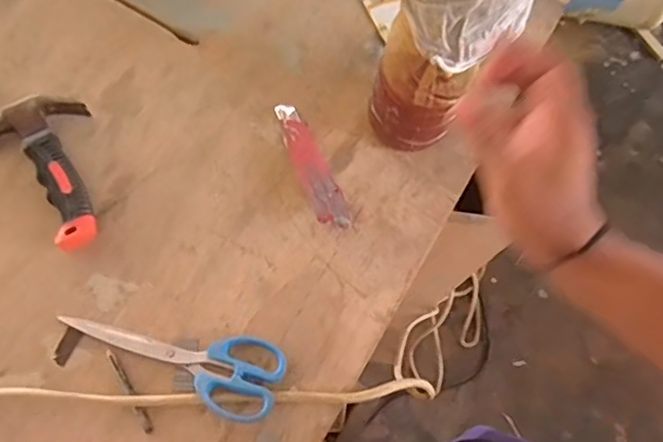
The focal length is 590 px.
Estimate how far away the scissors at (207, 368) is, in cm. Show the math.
Edges: (67, 333), (285, 357)
Physical span across the line of sight ~ 19.3 cm
Span in pixels = sqrt((285 - 67)**2 + (357 - 333)**2) = 219 px
Distance from the camera = focal length * physical span / span in pixels = 590 * 19.3 / 219 = 52.0 cm
